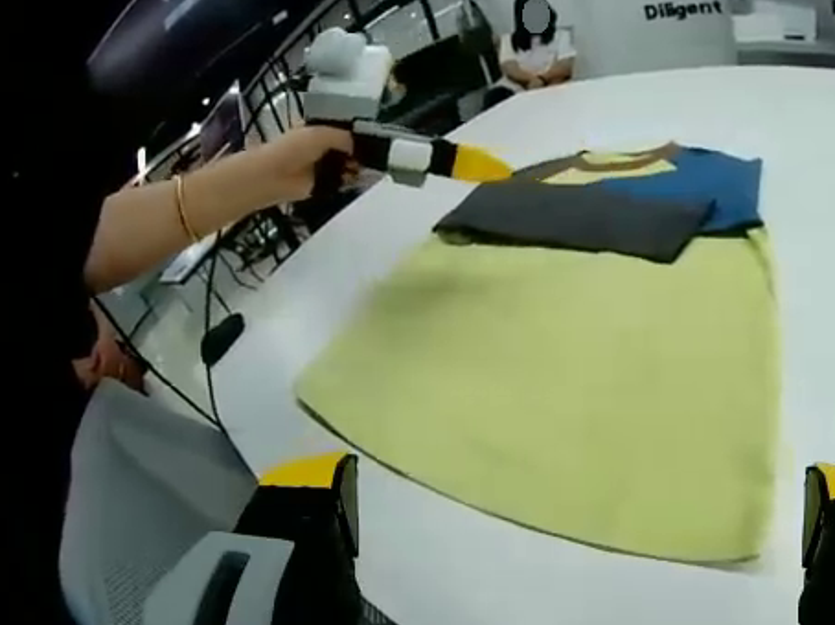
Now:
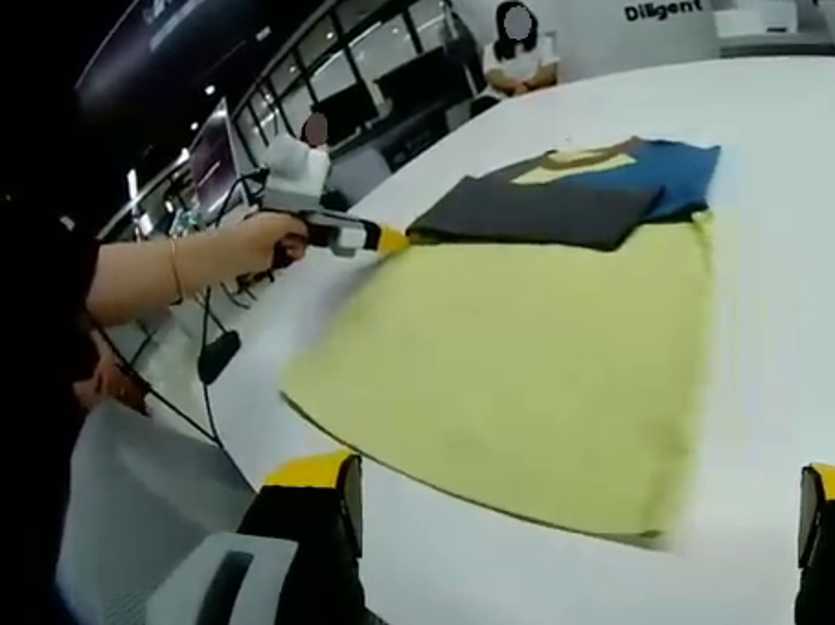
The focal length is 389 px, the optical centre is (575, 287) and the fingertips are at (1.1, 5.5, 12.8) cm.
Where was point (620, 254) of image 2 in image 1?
[676, 267]
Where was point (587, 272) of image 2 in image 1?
[640, 284]
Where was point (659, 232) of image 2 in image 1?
[714, 246]
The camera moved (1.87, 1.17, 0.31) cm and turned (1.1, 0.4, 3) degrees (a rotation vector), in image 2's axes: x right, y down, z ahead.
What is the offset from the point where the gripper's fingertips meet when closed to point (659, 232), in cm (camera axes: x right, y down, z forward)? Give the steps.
Same point in image 1: (714, 246)
Lens distortion: too large to triangulate
Depth ~ 29.9 cm
Right of the camera ~ 6.6 cm
Down from the camera ~ -4.3 cm
From the fingertips = (right, down, depth) - fingertips = (6.6, -4.3, 29.9) - (1.1, 5.5, 12.8) = (5.5, -9.8, 17.1) cm
If I closed now, would that point be between the fingertips? no
